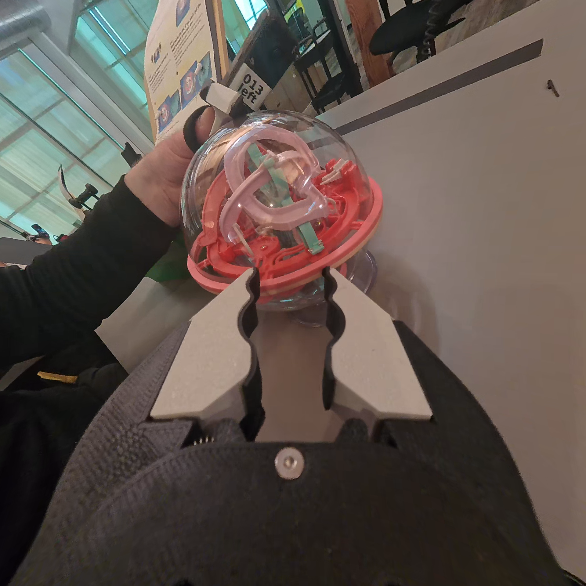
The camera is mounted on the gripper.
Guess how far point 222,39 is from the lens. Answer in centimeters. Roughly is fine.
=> 42
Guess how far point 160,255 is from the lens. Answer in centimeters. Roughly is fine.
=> 35
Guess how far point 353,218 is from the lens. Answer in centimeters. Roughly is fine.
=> 15
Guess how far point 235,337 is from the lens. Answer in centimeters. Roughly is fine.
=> 8
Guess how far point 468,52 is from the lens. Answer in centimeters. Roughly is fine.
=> 40
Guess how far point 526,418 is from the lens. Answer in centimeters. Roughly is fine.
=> 13
